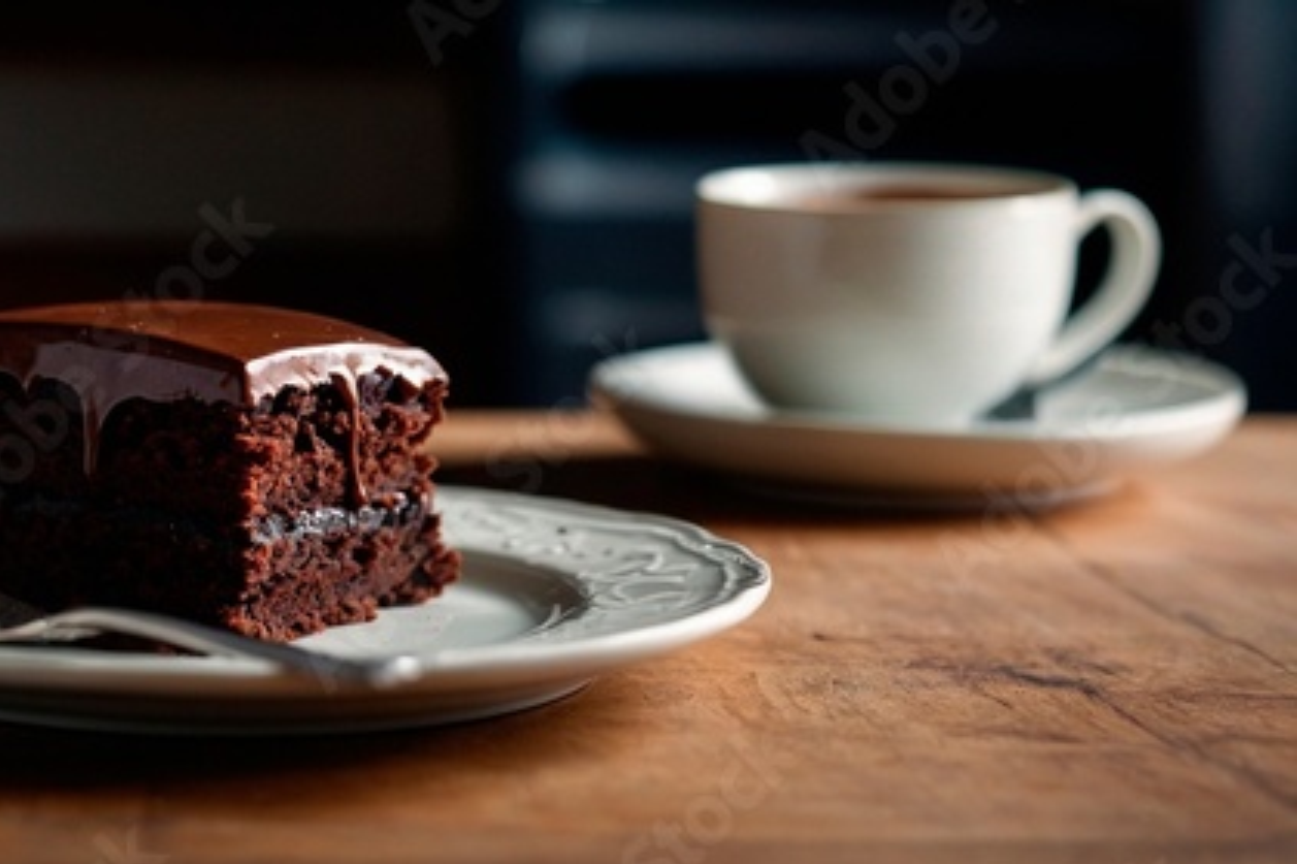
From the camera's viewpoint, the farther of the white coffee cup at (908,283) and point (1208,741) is the white coffee cup at (908,283).
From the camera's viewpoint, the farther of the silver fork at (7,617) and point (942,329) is point (942,329).
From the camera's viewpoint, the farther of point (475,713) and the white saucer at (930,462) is the white saucer at (930,462).
